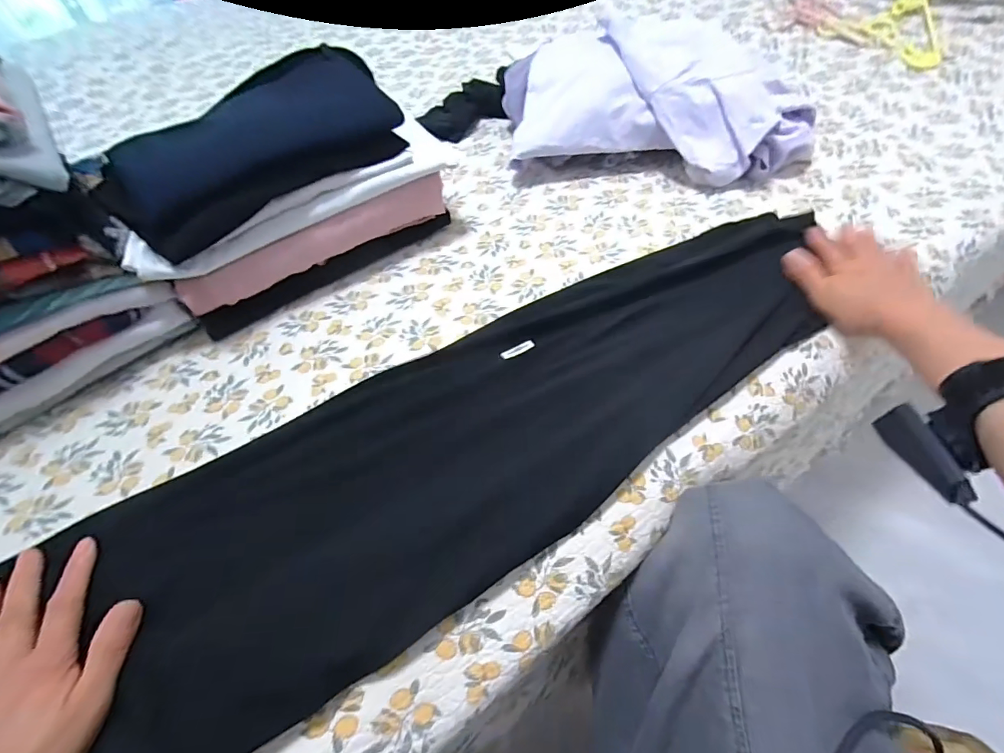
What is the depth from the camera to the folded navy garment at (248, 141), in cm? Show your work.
Edges: (108, 215), (376, 83)
Real size parallel to the image plane ~ 30.3 cm
Size in pixels = sqrt((376 - 108)**2 + (215 - 83)**2) = 299 px
Focal length ~ 440 px
Distance from the camera = focal length * real size / size in pixels = 440 * 30.3 / 299 = 44.6 cm
